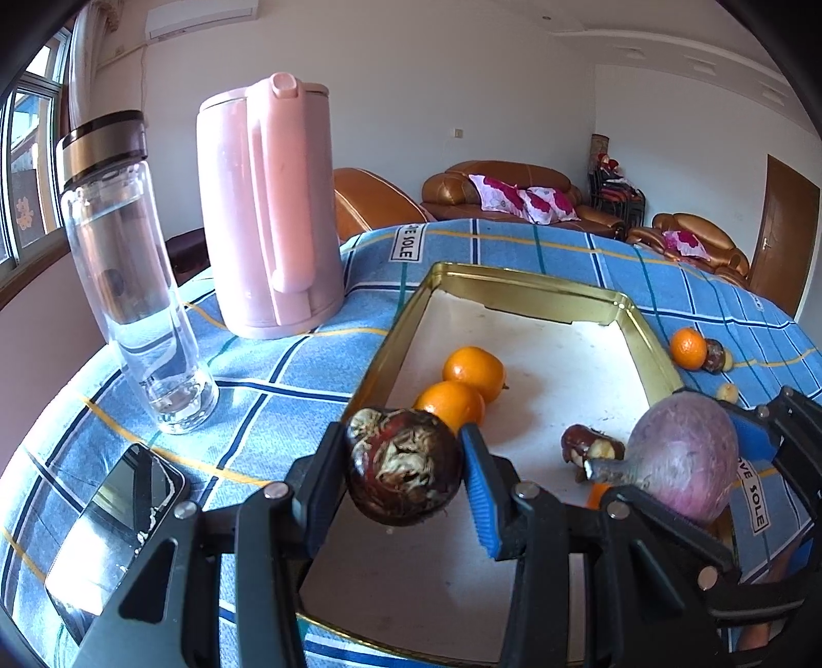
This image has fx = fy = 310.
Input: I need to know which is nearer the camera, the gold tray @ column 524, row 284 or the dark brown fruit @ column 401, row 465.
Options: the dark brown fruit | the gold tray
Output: the dark brown fruit
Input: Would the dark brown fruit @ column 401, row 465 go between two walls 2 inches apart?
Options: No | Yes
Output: Yes
